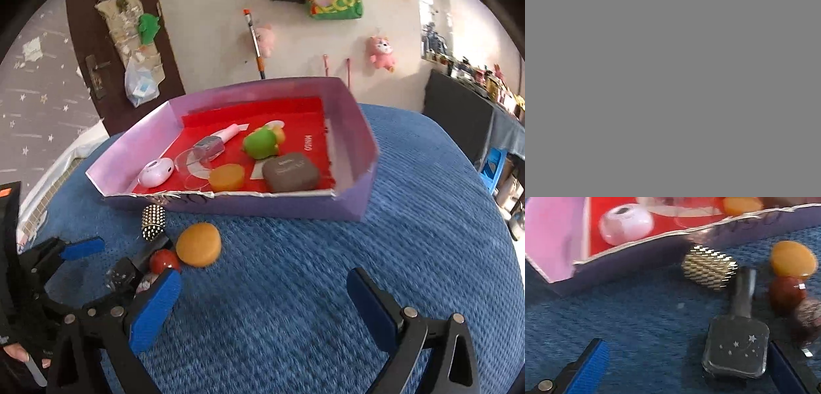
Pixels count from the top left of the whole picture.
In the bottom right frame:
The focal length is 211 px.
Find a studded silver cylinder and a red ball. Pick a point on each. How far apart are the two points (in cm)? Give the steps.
Studded silver cylinder: pixel (708, 267), depth ≈ 13.5 cm
Red ball: pixel (785, 291), depth ≈ 11.8 cm
Offset across the image ≈ 4.9 cm
Depth offset = 13.5 − 11.8 = 1.7 cm
Total distance = √(offset across the image² + depth offset²) = √(4.9² + 1.7²) = 5.2 cm
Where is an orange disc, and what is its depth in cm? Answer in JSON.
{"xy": [792, 259], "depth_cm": 13.7}
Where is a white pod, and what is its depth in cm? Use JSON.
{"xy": [625, 227], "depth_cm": 15.9}
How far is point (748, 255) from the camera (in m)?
0.165
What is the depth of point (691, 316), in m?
0.134
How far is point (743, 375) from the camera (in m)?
0.093
